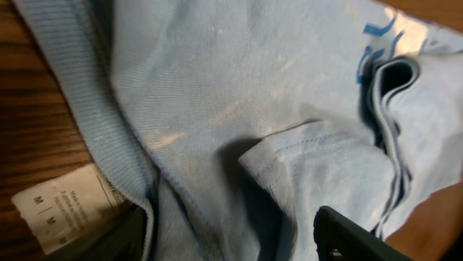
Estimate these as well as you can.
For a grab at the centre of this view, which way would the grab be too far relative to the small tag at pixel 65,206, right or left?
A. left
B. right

B

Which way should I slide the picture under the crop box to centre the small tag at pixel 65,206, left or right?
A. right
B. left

A

